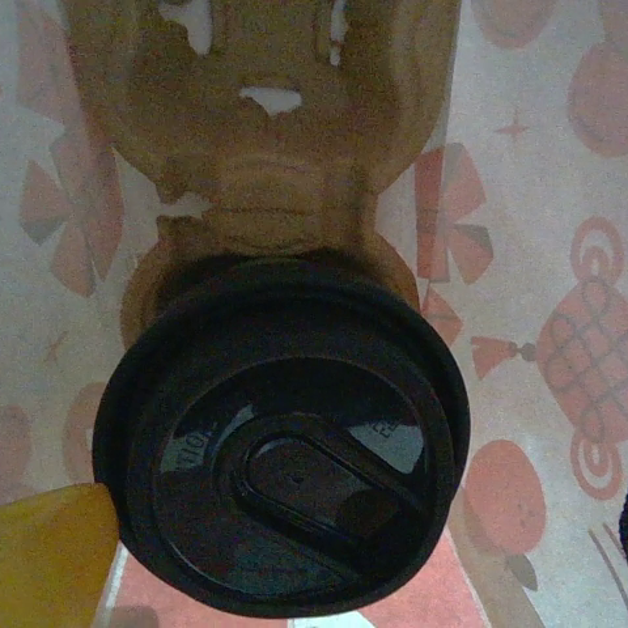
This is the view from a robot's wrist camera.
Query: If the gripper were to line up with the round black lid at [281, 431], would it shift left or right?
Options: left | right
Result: left
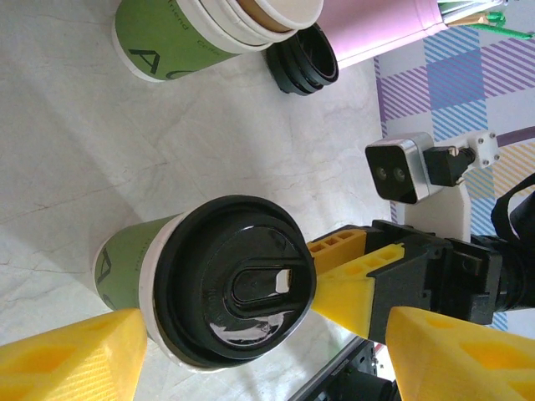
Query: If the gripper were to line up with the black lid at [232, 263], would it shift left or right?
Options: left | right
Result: left
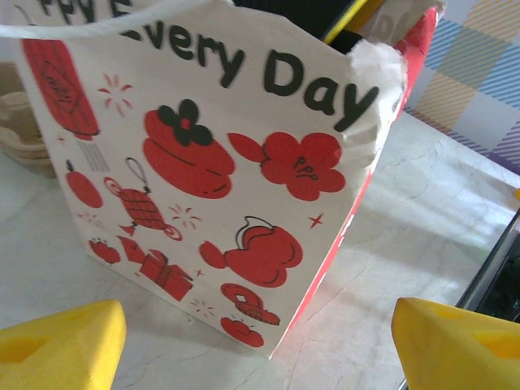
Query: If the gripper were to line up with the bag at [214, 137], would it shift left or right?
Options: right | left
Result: left
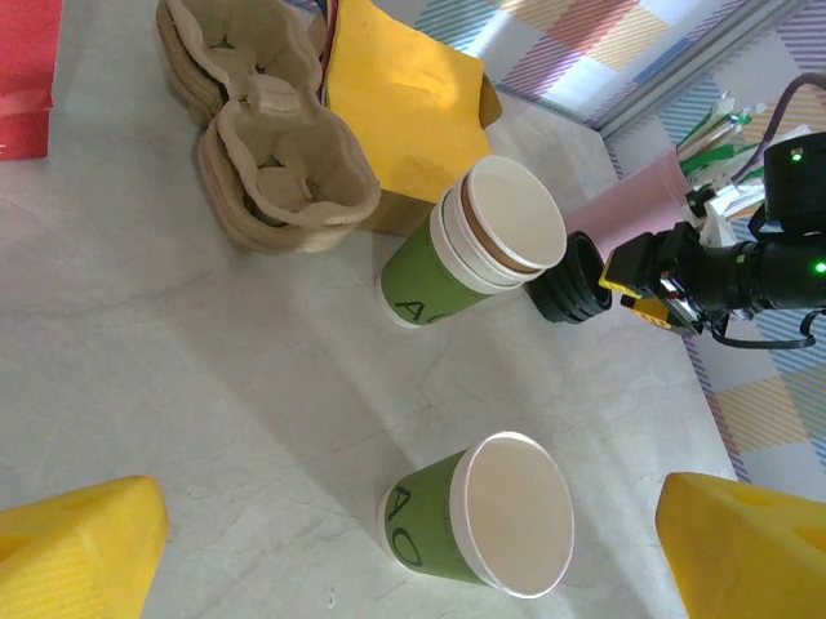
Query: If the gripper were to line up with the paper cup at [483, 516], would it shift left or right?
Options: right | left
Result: right
